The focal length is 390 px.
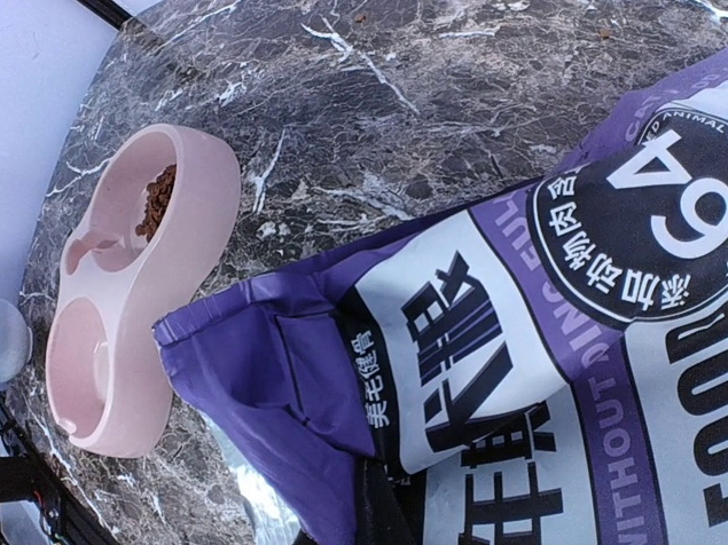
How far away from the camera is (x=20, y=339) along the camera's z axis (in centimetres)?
37.7

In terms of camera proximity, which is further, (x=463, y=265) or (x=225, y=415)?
(x=463, y=265)

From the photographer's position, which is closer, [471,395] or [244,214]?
[471,395]

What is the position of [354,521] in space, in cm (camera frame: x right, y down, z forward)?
(-0.1, 4.8, 6.5)

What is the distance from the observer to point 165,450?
0.27 m

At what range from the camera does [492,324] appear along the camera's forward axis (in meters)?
0.09

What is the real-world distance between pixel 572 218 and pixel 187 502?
0.32m

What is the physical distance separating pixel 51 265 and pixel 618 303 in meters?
0.58

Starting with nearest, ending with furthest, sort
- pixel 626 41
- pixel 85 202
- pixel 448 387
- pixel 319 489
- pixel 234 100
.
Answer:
pixel 319 489, pixel 448 387, pixel 626 41, pixel 234 100, pixel 85 202

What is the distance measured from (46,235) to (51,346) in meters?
0.26

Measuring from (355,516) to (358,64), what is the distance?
29.6 cm

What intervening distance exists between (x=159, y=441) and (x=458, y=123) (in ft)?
1.08

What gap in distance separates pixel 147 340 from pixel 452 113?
0.27 m

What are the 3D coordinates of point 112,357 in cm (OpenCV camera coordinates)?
(-18.3, 6.2, 24.2)

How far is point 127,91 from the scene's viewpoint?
42.5cm

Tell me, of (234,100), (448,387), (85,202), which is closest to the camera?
(448,387)

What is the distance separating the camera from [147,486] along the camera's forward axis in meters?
0.27

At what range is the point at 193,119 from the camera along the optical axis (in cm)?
34.1

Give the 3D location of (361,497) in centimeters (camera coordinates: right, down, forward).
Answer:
(0.0, 4.5, 7.0)

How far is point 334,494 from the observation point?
0.07 m

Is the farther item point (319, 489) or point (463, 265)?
point (463, 265)

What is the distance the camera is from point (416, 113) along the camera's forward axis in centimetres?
24.7

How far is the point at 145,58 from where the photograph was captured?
0.43 meters
